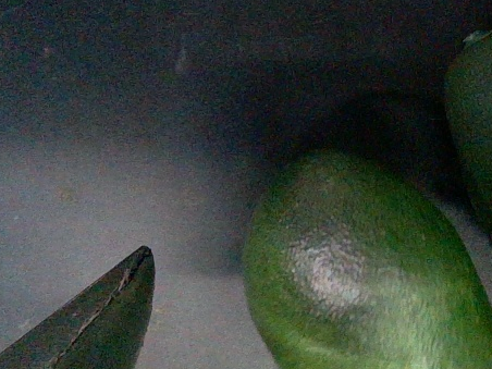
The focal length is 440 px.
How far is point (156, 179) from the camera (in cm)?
13.8
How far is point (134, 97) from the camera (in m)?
0.136
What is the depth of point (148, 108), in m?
0.136
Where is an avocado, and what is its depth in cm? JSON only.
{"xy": [372, 315], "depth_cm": 8.7}
